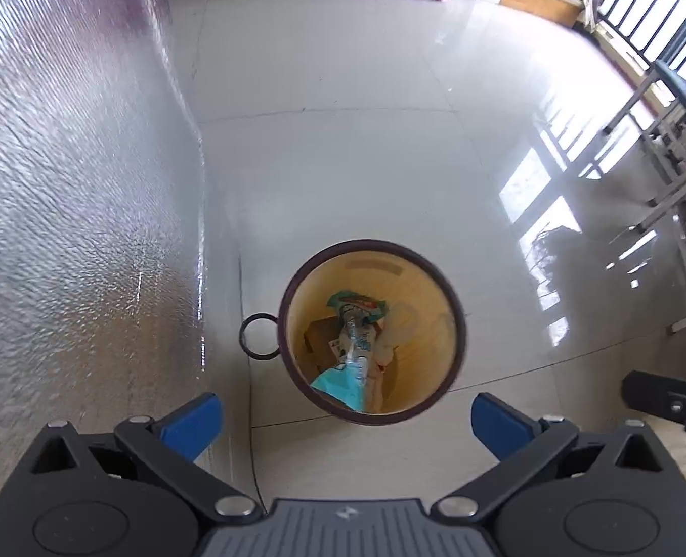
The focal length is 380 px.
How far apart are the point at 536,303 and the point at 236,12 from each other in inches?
61.19

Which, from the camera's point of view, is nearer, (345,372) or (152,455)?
(152,455)

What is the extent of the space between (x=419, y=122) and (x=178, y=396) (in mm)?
1016

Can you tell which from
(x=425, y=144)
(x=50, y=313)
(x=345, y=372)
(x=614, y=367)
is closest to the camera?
(x=50, y=313)

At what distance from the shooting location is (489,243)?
88.8 centimetres

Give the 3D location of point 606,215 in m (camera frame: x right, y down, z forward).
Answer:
(0.865, -0.227, 1.012)

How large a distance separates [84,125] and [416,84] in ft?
3.878

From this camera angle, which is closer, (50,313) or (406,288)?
(50,313)

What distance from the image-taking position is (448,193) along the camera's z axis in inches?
36.83

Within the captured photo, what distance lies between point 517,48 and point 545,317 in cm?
136.6

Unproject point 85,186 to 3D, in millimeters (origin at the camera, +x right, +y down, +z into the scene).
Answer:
(-139, -53, 165)

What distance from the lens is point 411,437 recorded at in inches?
26.52

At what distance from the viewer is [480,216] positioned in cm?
91.8

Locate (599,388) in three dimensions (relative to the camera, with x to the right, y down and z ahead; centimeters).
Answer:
(64.9, 26.6, 76.0)

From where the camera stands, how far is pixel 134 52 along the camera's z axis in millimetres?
225

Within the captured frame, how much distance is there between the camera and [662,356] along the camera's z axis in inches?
32.48

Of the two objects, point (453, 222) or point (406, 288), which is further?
point (453, 222)

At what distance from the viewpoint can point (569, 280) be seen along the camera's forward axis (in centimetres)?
87.7

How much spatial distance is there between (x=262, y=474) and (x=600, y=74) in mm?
2388

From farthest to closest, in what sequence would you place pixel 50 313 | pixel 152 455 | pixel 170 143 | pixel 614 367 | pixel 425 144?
1. pixel 425 144
2. pixel 614 367
3. pixel 170 143
4. pixel 50 313
5. pixel 152 455

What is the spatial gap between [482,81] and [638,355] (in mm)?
1072

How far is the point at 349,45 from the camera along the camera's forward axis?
1.185 m

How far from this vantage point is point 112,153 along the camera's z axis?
198mm
